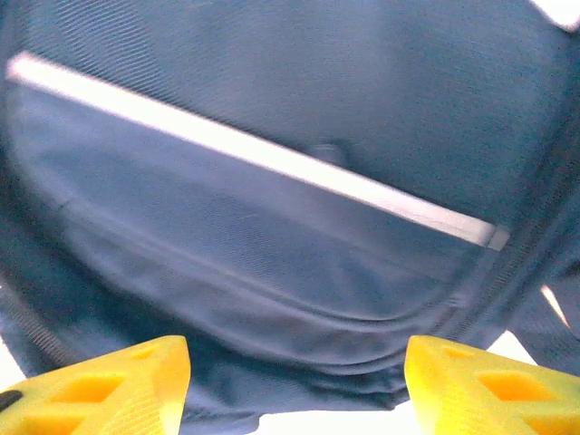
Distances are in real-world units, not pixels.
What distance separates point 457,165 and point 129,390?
0.139 meters

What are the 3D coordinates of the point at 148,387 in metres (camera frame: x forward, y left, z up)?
(0.069, 0.028, -0.033)

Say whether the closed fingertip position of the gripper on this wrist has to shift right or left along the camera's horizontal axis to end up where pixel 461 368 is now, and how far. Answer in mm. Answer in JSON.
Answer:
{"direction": "right", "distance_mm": 33}

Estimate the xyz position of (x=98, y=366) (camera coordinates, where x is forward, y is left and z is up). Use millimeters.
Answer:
(73, 40, -30)

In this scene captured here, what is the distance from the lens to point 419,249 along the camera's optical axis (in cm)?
15.7

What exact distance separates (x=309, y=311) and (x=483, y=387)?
0.107m

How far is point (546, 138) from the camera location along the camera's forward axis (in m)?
0.142

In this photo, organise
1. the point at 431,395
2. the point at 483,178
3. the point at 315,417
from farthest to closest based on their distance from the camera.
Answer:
the point at 315,417, the point at 483,178, the point at 431,395

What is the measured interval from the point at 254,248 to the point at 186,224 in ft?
0.109

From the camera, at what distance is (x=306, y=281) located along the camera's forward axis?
0.164 metres

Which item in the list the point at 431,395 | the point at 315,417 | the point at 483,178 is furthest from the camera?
the point at 315,417

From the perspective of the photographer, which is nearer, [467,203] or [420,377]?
[420,377]

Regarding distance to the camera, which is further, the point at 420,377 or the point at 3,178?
the point at 3,178

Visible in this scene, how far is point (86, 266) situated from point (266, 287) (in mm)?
95

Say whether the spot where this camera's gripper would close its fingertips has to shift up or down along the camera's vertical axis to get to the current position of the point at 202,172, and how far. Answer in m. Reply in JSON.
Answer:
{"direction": "up", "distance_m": 0.056}

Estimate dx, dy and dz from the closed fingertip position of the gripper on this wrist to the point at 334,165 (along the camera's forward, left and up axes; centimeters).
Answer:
(5.8, -1.7, 5.8)

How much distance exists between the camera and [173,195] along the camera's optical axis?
16.2 centimetres

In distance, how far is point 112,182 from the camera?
166 mm

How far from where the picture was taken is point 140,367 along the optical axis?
72 millimetres

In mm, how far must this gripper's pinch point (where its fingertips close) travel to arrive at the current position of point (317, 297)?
73

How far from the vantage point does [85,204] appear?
0.167 metres

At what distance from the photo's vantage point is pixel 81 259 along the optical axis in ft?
0.590

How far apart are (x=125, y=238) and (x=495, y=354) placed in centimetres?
15.7

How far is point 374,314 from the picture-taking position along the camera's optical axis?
0.167 meters

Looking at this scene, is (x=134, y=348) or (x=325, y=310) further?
(x=325, y=310)

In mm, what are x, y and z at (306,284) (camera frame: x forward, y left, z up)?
(164, -7, -29)

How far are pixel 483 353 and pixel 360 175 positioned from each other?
89mm
